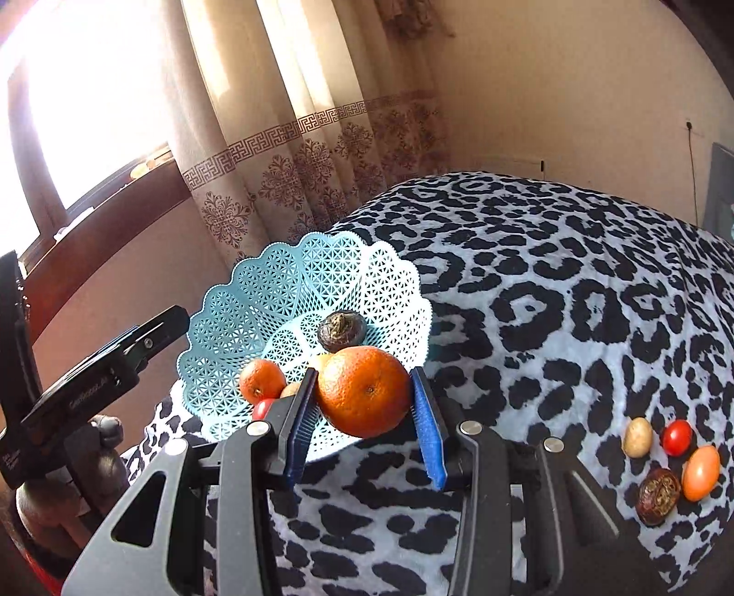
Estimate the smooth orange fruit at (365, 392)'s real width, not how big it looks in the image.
I'd estimate 37 millimetres.
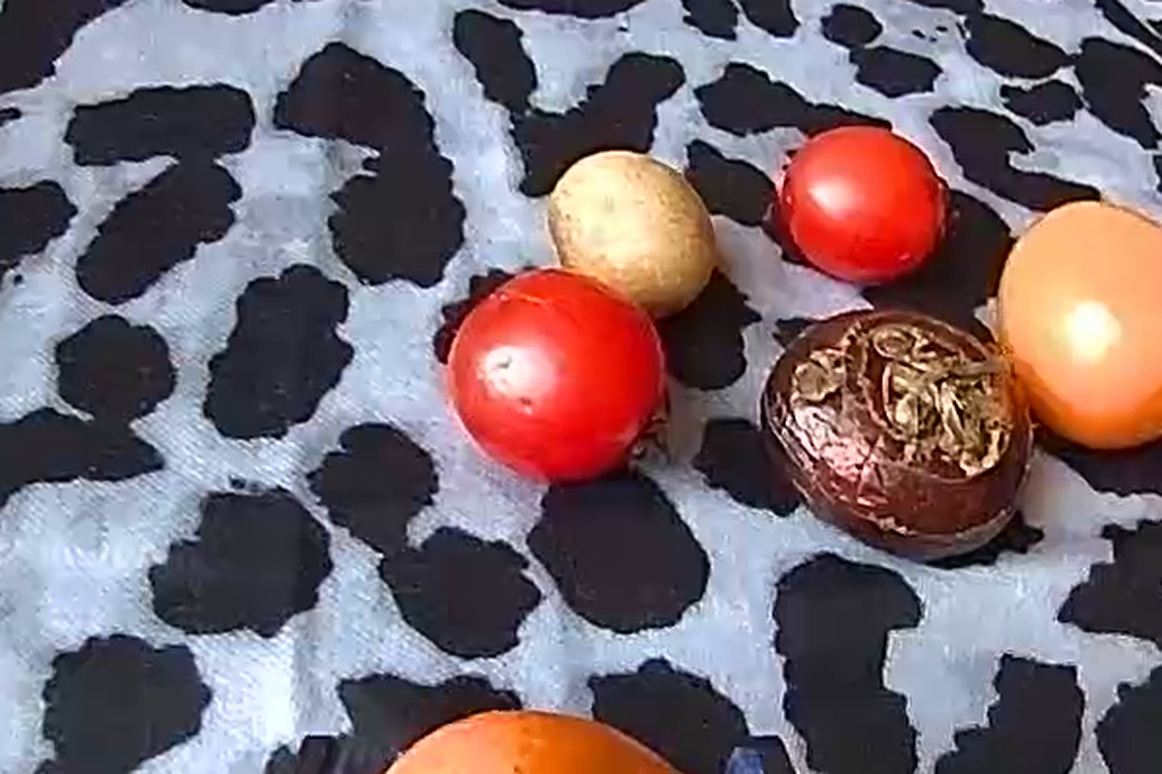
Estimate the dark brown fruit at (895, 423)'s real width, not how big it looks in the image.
I'd estimate 40 millimetres.
